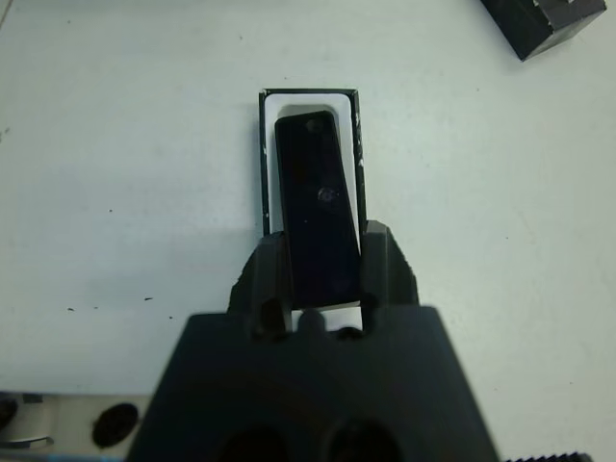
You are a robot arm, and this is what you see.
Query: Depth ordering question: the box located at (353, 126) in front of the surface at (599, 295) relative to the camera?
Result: yes
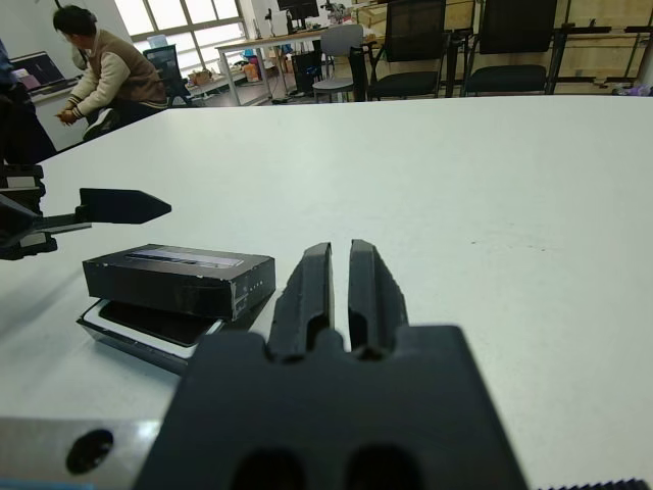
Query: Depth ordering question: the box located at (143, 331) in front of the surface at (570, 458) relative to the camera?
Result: no
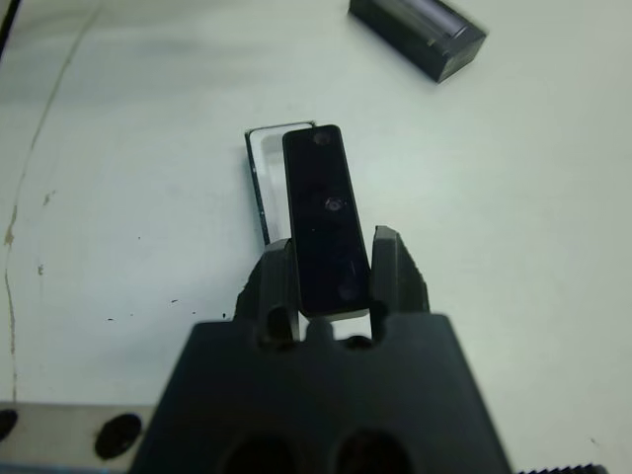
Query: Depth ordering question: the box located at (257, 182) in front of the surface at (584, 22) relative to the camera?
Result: yes
